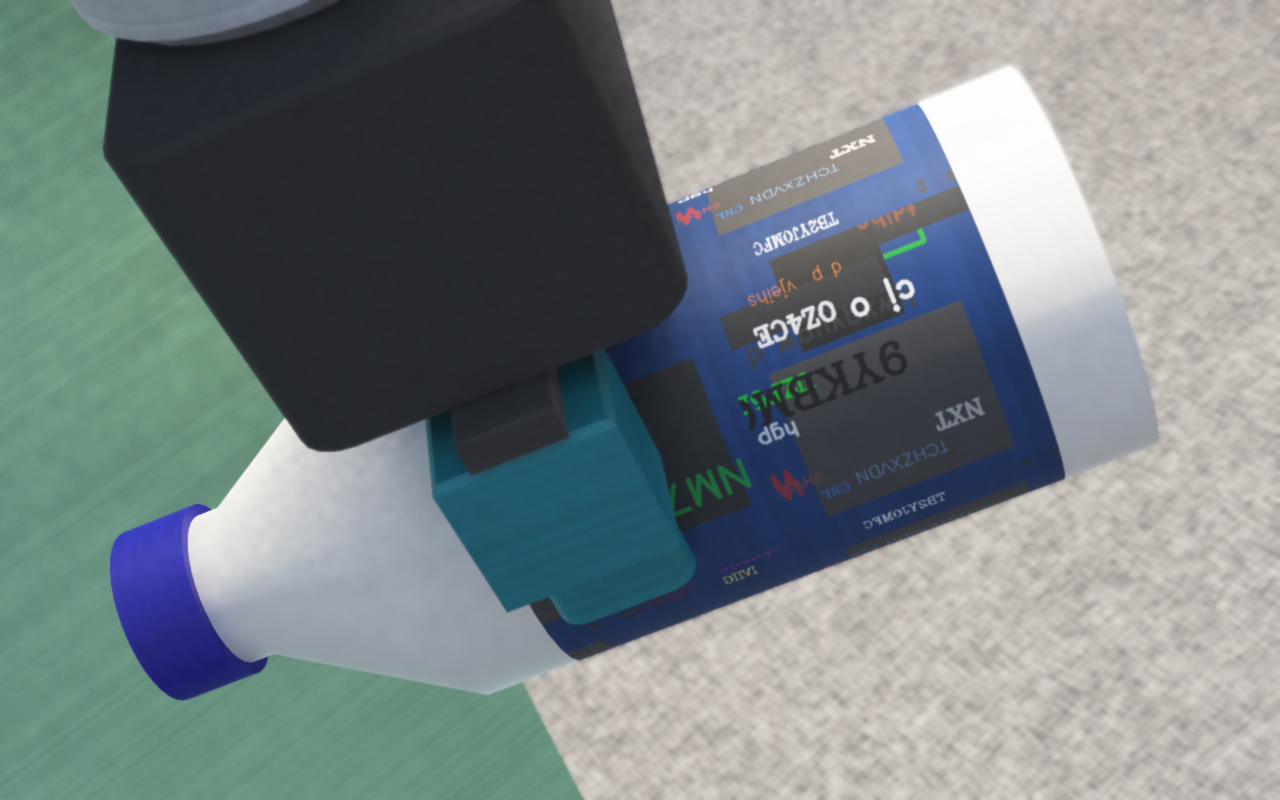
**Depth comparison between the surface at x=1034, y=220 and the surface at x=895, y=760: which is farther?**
The surface at x=895, y=760

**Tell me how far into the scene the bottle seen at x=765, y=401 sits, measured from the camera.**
0.282 m

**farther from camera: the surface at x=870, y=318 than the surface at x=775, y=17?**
No

